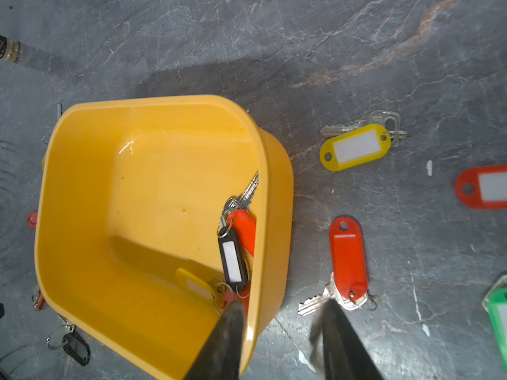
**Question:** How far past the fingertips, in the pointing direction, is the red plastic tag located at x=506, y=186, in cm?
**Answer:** 5.8 cm

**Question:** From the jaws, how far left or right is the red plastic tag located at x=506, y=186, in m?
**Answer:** Right by 0.120 m

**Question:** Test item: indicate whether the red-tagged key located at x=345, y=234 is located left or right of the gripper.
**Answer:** Right

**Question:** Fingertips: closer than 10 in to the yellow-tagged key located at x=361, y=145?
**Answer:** Yes

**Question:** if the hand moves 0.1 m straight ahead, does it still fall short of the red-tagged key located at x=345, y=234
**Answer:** No

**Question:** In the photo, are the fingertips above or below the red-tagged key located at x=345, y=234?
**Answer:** Below

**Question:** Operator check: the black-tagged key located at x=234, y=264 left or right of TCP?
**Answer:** Left

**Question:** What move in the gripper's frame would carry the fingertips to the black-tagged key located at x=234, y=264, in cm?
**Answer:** Left by 4.0 cm; down by 7.6 cm; forward by 8.8 cm

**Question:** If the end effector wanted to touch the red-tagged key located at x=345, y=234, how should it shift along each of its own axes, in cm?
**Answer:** Right by 4.2 cm; down by 3.6 cm; forward by 7.5 cm

